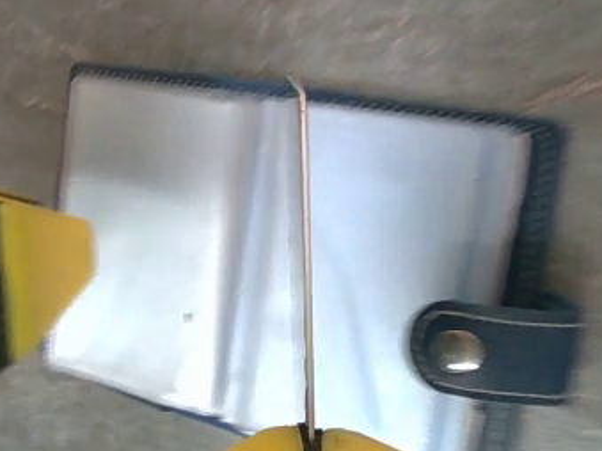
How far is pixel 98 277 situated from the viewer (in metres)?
0.224

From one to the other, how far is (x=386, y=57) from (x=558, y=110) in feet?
0.155

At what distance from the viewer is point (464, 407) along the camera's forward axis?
0.560 ft

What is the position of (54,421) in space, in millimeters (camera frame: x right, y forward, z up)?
(-88, 250, -70)

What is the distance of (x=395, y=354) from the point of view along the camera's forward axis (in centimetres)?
17.9

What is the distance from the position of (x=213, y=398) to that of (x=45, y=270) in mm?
70

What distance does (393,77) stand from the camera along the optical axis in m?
0.184

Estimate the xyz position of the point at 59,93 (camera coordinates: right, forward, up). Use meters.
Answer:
(-0.083, 0.240, 0.046)

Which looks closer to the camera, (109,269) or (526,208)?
(526,208)

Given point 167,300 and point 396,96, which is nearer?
point 396,96

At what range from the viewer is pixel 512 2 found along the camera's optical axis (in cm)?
16.8

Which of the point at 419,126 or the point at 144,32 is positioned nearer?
the point at 419,126

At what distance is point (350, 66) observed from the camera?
190 mm

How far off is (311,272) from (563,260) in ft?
0.212

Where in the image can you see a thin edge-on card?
[306,245]

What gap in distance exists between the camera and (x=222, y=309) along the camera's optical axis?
20.2 centimetres

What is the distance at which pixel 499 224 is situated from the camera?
165 mm

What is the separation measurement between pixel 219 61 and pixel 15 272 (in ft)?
0.300
